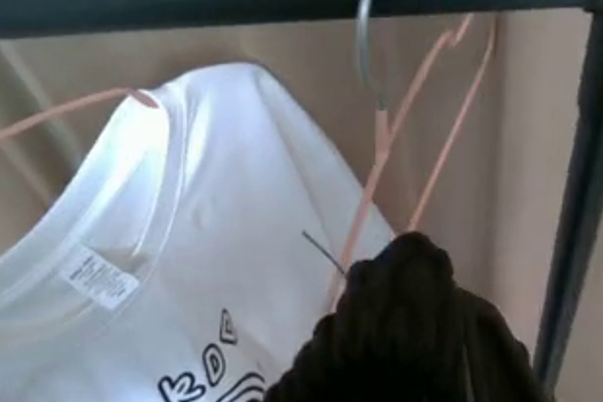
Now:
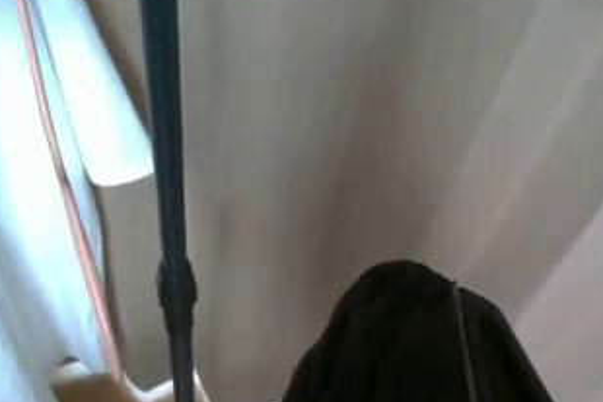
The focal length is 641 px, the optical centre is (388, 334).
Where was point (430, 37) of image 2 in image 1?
out of view
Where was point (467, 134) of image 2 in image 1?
out of view
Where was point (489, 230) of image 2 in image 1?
out of view
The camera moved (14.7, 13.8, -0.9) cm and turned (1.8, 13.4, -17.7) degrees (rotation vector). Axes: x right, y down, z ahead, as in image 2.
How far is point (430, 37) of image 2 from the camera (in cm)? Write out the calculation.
In image 1: out of view, so can't triangulate
Depth by eye ≈ 55.3 cm
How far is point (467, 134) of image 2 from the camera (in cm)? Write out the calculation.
In image 1: out of view, so can't triangulate
Depth by eye ≈ 59.9 cm
